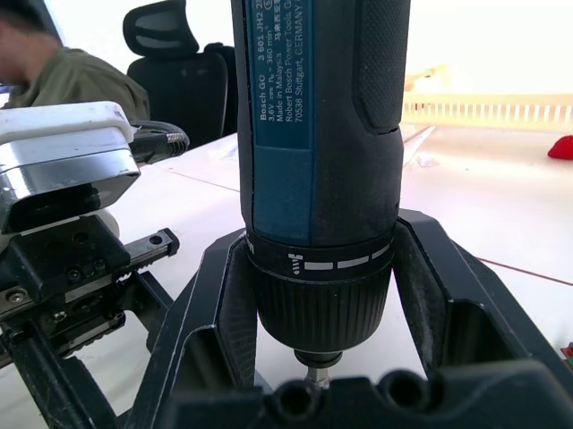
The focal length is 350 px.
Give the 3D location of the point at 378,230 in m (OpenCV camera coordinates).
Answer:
(0.019, 0.004, 0.076)

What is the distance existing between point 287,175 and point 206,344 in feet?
0.12

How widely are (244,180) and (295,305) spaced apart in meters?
0.03

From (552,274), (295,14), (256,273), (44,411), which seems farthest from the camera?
(552,274)

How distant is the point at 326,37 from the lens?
0.199ft

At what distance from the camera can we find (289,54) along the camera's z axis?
0.06 meters

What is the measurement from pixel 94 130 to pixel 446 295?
105 millimetres

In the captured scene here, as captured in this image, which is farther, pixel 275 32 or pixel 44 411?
pixel 44 411

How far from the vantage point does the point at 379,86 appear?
0.07 metres

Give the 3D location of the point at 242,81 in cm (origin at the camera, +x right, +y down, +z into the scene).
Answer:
(-0.9, -2.6, 7.0)

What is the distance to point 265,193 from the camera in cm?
7.4

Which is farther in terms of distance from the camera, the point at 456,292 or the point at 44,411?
the point at 44,411

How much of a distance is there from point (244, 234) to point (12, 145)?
6.6 centimetres

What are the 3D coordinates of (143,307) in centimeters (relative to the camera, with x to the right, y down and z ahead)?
(-6.6, 4.4, 16.0)

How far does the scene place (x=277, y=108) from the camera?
0.07 m

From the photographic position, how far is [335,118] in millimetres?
65

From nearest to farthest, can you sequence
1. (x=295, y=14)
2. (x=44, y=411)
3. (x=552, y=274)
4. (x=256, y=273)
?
(x=295, y=14) → (x=256, y=273) → (x=44, y=411) → (x=552, y=274)

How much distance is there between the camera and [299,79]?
0.06 m

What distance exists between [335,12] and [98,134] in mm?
81

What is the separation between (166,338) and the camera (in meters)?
0.06

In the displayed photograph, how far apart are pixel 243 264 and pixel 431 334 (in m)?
0.04

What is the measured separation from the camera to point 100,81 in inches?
34.77

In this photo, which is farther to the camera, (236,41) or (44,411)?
(44,411)
